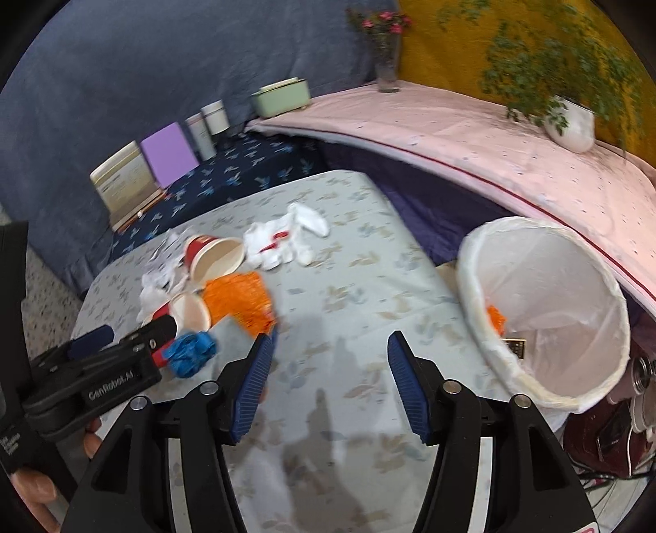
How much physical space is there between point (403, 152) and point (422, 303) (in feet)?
1.008

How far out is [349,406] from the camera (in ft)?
0.606

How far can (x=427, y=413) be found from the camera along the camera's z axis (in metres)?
0.067

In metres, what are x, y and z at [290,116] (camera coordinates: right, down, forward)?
(-0.128, -0.511, 0.696)

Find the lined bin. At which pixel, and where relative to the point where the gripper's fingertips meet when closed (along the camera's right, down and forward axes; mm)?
[545, 303], offset (354, 10, 175)

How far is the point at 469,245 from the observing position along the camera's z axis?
243 mm

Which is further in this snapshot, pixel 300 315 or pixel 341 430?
pixel 300 315

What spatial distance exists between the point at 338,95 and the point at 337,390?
3.485 feet

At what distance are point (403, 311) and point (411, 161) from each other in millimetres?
299

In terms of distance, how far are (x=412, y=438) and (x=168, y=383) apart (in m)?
0.251

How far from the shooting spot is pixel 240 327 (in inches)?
9.01

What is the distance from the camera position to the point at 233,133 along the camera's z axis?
2.800 ft

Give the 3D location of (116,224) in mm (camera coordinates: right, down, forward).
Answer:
(-671, -159, 576)

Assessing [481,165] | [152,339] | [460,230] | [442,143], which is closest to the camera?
[152,339]

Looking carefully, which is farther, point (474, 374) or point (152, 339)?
point (474, 374)

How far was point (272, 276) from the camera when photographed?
297mm

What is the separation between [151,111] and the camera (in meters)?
0.602

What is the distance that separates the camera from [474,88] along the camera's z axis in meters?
0.682
